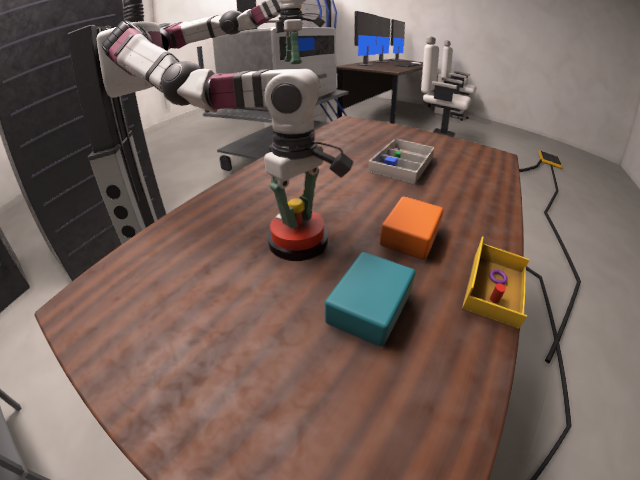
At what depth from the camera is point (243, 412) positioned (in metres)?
0.318

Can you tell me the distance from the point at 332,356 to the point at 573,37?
552.5 cm

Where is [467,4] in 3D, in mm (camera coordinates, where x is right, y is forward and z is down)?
(2295, 3475, -3665)

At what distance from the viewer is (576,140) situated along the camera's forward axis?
366.5 centimetres

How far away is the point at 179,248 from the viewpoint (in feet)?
1.846

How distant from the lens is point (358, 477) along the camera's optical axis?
0.256m

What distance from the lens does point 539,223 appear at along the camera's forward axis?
196.8 cm

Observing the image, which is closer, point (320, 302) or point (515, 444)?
point (320, 302)

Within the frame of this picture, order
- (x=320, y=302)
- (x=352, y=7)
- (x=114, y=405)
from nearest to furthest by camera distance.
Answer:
(x=114, y=405) → (x=320, y=302) → (x=352, y=7)

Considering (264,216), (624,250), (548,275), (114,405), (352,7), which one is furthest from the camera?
(352,7)

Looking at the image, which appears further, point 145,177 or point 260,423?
point 145,177

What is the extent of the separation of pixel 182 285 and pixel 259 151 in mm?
2060

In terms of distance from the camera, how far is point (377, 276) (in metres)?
0.428

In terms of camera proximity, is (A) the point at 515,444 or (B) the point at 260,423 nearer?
(B) the point at 260,423

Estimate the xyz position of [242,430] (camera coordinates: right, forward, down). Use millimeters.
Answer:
(-88, 299, 216)

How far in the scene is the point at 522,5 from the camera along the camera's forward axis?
9.897ft

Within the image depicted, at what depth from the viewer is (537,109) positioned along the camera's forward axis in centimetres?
381.9

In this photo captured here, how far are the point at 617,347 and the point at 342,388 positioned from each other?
1773mm

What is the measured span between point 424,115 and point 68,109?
4392 mm

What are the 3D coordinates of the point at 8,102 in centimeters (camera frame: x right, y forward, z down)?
(-152.7, 85.9, -67.4)

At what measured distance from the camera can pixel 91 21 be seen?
1.067 m

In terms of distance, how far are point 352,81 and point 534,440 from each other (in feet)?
12.642

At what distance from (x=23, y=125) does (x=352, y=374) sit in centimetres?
182.2
